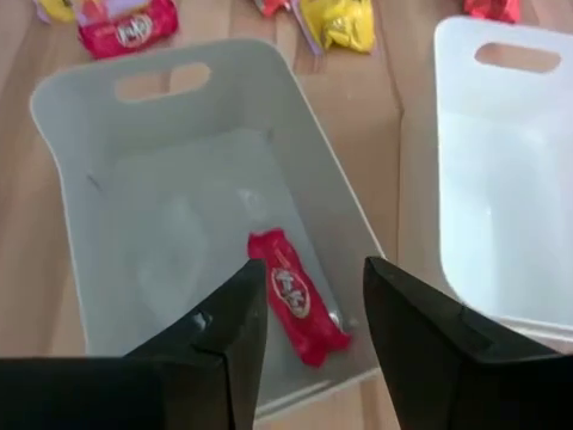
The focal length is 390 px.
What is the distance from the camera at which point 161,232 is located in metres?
0.253

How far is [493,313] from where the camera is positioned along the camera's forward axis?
0.809 feet

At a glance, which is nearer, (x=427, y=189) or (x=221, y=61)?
(x=427, y=189)

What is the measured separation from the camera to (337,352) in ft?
0.719

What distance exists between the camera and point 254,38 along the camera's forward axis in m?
0.225

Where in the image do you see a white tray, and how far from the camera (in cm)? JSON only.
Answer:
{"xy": [540, 155], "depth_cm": 30.4}

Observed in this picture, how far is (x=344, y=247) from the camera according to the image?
208mm

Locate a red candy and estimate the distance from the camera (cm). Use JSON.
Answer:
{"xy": [295, 313], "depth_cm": 22.1}

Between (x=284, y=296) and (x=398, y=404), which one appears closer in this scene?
(x=398, y=404)

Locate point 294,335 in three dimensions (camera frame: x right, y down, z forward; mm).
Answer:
(4, 66, 216)

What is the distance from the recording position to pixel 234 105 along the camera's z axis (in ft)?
0.873

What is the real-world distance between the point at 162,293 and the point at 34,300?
0.076 meters

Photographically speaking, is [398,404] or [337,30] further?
[337,30]

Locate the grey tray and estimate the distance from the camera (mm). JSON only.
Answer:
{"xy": [123, 190], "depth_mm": 262}

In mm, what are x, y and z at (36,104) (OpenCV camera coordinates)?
(-127, -56, 196)

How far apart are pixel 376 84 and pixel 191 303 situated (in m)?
0.230

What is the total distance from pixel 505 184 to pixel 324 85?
161 millimetres

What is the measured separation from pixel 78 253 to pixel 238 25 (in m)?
0.250

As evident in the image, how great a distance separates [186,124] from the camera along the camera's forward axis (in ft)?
0.876

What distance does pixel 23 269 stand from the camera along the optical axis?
23.8cm
